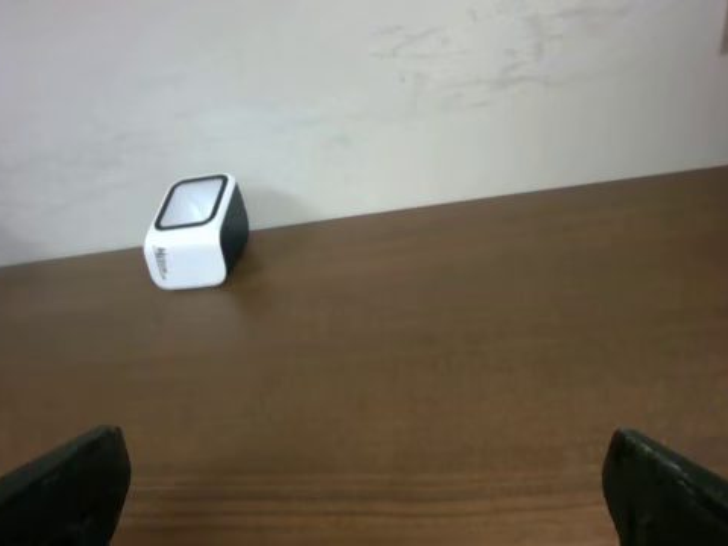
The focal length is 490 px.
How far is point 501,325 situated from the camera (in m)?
0.40

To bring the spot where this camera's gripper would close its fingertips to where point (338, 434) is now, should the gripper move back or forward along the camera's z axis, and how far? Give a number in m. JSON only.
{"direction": "forward", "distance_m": 0.231}

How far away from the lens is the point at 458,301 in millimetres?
435

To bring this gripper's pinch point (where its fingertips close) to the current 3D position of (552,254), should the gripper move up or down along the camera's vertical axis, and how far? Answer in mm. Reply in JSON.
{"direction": "up", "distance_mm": 53}

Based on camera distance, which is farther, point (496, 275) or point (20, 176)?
point (20, 176)

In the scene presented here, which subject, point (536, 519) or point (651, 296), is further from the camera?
point (651, 296)

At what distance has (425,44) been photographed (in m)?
0.53

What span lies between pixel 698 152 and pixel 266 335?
536 mm

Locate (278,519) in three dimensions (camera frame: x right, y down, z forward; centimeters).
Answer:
(-4.9, 14.0, 27.9)

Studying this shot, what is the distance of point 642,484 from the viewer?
0.269ft

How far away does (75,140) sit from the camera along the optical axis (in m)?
0.62

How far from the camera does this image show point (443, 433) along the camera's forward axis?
31.1 cm

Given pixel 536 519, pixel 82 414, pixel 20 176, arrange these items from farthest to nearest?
1. pixel 20 176
2. pixel 82 414
3. pixel 536 519

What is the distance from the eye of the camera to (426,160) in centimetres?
59.9

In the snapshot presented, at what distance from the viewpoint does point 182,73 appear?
0.57m

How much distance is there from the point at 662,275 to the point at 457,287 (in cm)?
17.2

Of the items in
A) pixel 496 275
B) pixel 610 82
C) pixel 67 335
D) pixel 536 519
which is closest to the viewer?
pixel 536 519

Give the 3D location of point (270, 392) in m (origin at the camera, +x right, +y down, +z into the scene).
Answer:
(-0.071, 0.091, 0.375)

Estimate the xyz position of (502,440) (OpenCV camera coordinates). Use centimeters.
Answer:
(8.4, 10.2, 29.9)

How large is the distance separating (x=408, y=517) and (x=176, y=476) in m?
0.15

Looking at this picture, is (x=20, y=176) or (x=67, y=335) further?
(x=20, y=176)

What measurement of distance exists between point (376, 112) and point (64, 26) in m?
0.36

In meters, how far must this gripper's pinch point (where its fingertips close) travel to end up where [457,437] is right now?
0.23

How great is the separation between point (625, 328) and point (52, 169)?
2.244ft

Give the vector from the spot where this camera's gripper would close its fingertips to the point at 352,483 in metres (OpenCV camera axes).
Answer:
(-0.007, 0.090, 0.196)

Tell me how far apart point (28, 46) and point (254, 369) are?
1.574 ft

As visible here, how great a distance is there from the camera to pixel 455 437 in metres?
0.31
